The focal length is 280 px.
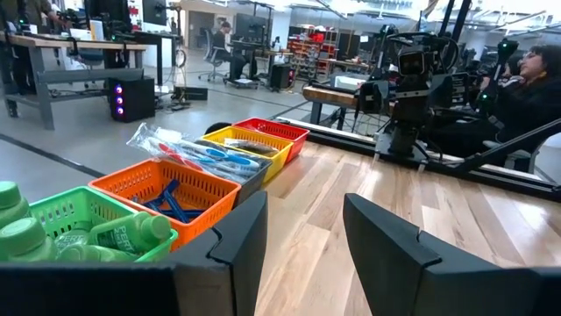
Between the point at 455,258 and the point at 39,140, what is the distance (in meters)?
3.42

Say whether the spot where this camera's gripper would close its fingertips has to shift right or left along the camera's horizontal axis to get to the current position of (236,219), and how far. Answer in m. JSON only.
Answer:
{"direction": "left", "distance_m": 0.023}

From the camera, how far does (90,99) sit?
3.97 metres

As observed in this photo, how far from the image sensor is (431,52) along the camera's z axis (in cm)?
54.8

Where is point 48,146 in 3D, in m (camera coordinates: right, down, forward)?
(-2.088, -0.130, 2.511)

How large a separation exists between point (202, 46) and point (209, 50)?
14.6cm

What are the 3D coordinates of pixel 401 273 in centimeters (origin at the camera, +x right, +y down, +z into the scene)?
(2.8, 2.6, 6.6)

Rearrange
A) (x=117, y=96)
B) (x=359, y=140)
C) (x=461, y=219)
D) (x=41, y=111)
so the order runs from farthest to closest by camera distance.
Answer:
1. (x=117, y=96)
2. (x=41, y=111)
3. (x=359, y=140)
4. (x=461, y=219)

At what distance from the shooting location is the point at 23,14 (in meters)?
2.76

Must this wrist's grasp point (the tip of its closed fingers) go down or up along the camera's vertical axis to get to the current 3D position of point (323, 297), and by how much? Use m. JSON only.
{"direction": "down", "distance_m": 0.124}

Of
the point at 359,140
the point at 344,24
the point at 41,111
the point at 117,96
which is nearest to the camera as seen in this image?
the point at 359,140

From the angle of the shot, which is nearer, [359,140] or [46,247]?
[46,247]

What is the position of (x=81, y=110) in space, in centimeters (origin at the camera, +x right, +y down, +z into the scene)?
(-252.9, -63.8, 355.2)

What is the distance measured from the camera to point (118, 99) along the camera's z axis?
3.27 metres

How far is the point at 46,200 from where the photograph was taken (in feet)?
0.97

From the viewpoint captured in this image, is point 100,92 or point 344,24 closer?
point 100,92

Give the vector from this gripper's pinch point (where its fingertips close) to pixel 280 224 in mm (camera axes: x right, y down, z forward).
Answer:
(-12, 72, 298)

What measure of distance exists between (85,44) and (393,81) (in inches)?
124.52

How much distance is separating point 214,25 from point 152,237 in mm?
5219

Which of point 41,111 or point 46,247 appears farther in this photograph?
point 41,111

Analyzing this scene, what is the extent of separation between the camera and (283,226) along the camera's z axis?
0.40 meters

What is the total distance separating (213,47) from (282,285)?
17.152 ft

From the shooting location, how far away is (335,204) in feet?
1.56

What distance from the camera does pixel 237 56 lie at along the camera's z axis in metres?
5.03

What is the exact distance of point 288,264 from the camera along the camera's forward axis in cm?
33.7

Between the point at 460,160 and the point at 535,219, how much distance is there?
215 mm

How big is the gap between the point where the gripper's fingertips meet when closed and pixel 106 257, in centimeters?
19.5
